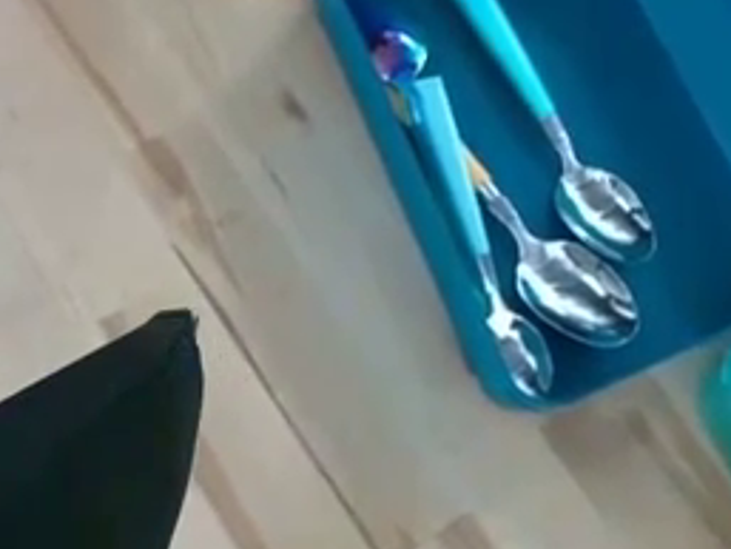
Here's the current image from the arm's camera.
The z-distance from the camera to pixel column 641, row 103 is 46.4 cm.
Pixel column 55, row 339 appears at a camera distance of 40.5 cm.
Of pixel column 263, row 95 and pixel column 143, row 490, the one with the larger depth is pixel column 263, row 95.
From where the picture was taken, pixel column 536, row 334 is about 41.0 cm away.
